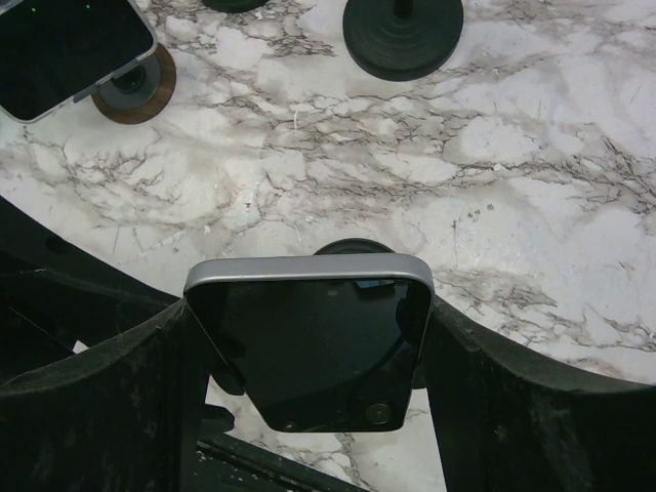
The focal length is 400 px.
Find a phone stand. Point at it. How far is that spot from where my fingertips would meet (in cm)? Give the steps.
Where the fingertips would meet: at (315, 301), depth ≈ 14.9 cm
Phone stand: at (133, 97), depth ≈ 40.4 cm
Forward = object depth − fingertip depth = 40.4 − 14.9 = 25.5 cm
Right of the fingertips ≈ -19.4 cm
Down from the fingertips ≈ -17.3 cm
Straight-line distance = √(forward² + right² + down²) = √(25.5² + (-19.4)² + (-17.3)²) = 36.4 cm
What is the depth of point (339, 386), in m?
0.157
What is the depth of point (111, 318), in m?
0.163
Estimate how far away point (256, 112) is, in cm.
39.5
